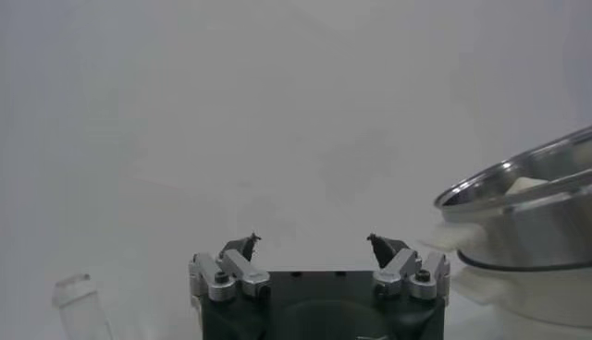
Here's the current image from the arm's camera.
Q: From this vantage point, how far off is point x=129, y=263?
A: approx. 64.2 cm
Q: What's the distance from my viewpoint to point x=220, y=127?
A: approx. 64.9 cm
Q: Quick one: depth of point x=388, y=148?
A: approx. 66.0 cm
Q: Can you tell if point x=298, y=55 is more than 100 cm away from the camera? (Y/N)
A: N
